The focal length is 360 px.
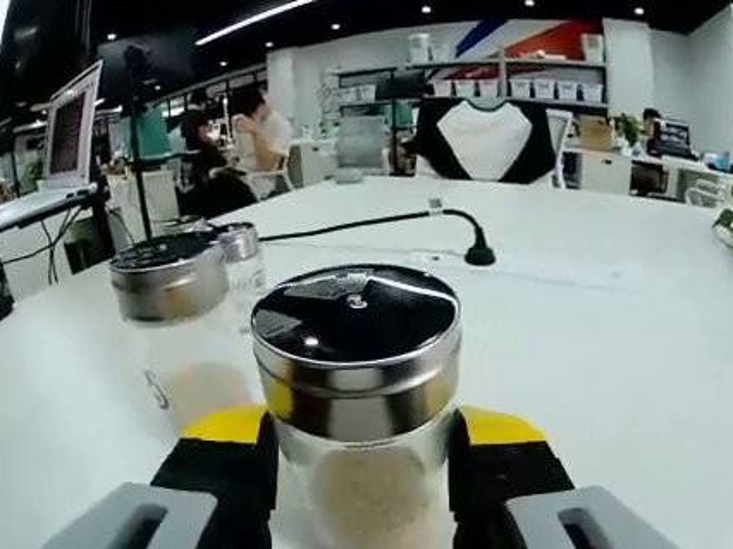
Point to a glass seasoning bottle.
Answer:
(358,429)

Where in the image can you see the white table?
(677, 351)

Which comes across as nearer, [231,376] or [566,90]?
[231,376]

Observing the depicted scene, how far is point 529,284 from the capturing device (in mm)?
353

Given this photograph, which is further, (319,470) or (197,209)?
(197,209)

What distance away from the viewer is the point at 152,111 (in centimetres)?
144.2

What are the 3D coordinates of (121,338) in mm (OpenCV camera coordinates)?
(-232, 65, 286)

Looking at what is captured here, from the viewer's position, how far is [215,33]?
12.577ft

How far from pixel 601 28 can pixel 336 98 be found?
430.7 centimetres

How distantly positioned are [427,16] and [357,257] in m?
5.427

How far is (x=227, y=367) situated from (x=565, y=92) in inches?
194.06

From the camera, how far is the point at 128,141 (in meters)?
1.455

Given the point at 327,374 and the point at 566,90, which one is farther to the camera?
the point at 566,90

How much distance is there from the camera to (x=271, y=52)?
5257mm

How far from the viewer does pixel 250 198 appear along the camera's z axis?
1985 mm

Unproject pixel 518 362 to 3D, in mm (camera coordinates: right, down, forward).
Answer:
(110, 65, 243)

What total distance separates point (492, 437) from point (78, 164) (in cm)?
76.0

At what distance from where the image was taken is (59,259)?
138.6 cm

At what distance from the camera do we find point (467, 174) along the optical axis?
1.090 metres
